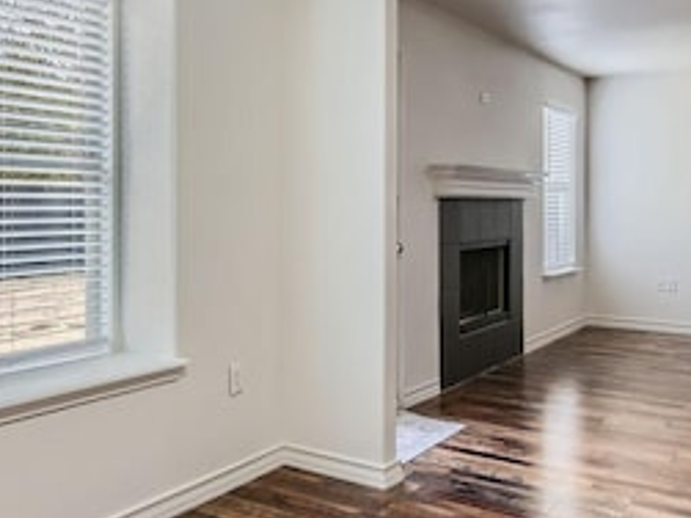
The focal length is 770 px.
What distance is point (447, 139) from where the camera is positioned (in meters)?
4.98

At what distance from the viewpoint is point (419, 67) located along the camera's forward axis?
4678 millimetres

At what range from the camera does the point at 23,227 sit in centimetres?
262

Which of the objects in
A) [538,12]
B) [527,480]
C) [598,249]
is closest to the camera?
[527,480]

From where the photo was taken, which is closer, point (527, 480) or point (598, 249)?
point (527, 480)

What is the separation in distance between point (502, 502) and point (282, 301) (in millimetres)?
1215

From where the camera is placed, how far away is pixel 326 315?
3360mm

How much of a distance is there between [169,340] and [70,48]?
1.16 meters

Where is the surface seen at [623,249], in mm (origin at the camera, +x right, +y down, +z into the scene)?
(2555, -112, 7419)

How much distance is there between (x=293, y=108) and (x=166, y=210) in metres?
0.82

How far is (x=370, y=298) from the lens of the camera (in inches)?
128

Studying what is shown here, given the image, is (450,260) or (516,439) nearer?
(516,439)

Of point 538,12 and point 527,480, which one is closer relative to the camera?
point 527,480

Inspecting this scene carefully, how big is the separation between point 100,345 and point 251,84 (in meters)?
1.24

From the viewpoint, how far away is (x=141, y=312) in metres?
2.98

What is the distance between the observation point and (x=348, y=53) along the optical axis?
10.6 ft

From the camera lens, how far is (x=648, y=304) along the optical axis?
290 inches

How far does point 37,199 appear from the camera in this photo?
2.66 meters

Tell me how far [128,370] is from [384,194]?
1.24m

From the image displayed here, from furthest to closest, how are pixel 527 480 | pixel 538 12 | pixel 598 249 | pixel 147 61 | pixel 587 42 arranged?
pixel 598 249, pixel 587 42, pixel 538 12, pixel 527 480, pixel 147 61

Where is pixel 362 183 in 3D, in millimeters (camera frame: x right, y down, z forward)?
(58, -323, 3225)

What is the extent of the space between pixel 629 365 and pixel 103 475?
4.29 metres

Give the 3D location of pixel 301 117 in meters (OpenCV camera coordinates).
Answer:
(-0.20, -0.63, 3.35)
